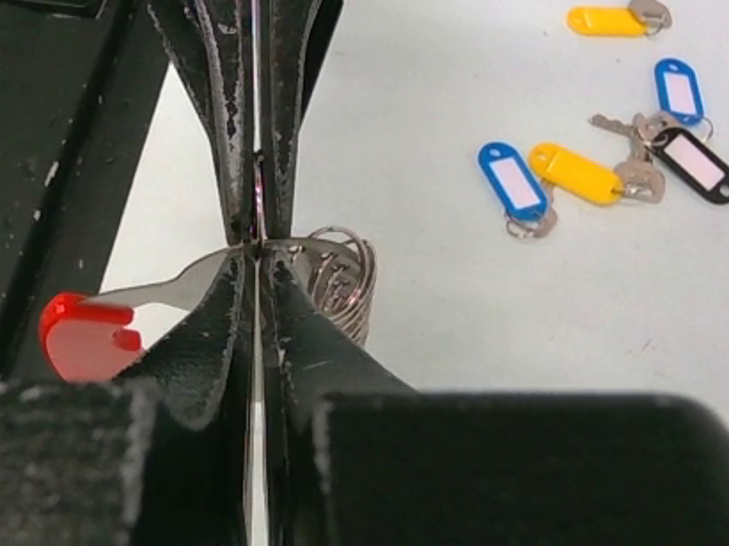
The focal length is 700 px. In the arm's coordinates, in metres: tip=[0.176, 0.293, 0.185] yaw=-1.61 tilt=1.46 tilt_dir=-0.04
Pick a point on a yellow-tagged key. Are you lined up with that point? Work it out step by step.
Yellow-tagged key: pixel (564, 169)
Spot straight below the gripper: (251, 443)
Offset right in the picture ≈ 0.161 m
Offset up in the picture ≈ 0.134 m
Picture right, in the arm's axes = (cos(yaw), sin(yaw)) = (cos(-1.61), sin(-1.61)) = (-0.039, -0.999)
Picture up, in the arm's axes = (-sin(yaw), cos(yaw)) = (0.999, -0.039)
Move = offset right × picture right + offset up × picture up = 0.161 × (-0.039, -0.999) + 0.134 × (0.999, -0.039) = (0.128, -0.166) m
New position = tip + move = (0.176, 0.293) + (0.128, -0.166) = (0.304, 0.127) m
Length of the move = √(0.128² + (-0.166)²) = 0.210 m
Lined up (within 0.02 m)? 0.210 ≥ 0.02, so no
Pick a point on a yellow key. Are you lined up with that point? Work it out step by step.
Yellow key: pixel (596, 22)
Spot straight below the gripper: (251, 443)
Offset right in the picture ≈ 0.202 m
Offset up in the picture ≈ 0.237 m
Picture right, in the arm's axes = (cos(yaw), sin(yaw)) = (cos(-1.61), sin(-1.61)) = (-0.039, -0.999)
Picture up, in the arm's axes = (-sin(yaw), cos(yaw)) = (0.999, -0.039)
Move = offset right × picture right + offset up × picture up = 0.202 × (-0.039, -0.999) + 0.237 × (0.999, -0.039) = (0.229, -0.211) m
New position = tip + move = (0.176, 0.293) + (0.229, -0.211) = (0.405, 0.082) m
Length of the move = √(0.229² + (-0.211)²) = 0.311 m
Lined up (within 0.02 m)? 0.311 ≥ 0.02, so no
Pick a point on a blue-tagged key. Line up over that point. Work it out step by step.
Blue-tagged key: pixel (678, 93)
Spot straight below the gripper: (251, 443)
Offset right in the picture ≈ 0.235 m
Offset up in the picture ≈ 0.184 m
Picture right, in the arm's axes = (cos(yaw), sin(yaw)) = (cos(-1.61), sin(-1.61)) = (-0.039, -0.999)
Picture up, in the arm's axes = (-sin(yaw), cos(yaw)) = (0.999, -0.039)
Move = offset right × picture right + offset up × picture up = 0.235 × (-0.039, -0.999) + 0.184 × (0.999, -0.039) = (0.175, -0.242) m
New position = tip + move = (0.176, 0.293) + (0.175, -0.242) = (0.351, 0.051) m
Length of the move = √(0.175² + (-0.242)²) = 0.299 m
Already lined up (within 0.02 m)? 0.299 ≥ 0.02, so no
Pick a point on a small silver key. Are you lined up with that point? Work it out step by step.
Small silver key: pixel (651, 13)
Spot straight below the gripper: (251, 443)
Offset right in the picture ≈ 0.238 m
Offset up in the picture ≈ 0.245 m
Picture right, in the arm's axes = (cos(yaw), sin(yaw)) = (cos(-1.61), sin(-1.61)) = (-0.039, -0.999)
Picture up, in the arm's axes = (-sin(yaw), cos(yaw)) = (0.999, -0.039)
Move = offset right × picture right + offset up × picture up = 0.238 × (-0.039, -0.999) + 0.245 × (0.999, -0.039) = (0.235, -0.247) m
New position = tip + move = (0.176, 0.293) + (0.235, -0.247) = (0.411, 0.046) m
Length of the move = √(0.235² + (-0.247)²) = 0.341 m
Lined up (within 0.02 m)? 0.341 ≥ 0.02, so no
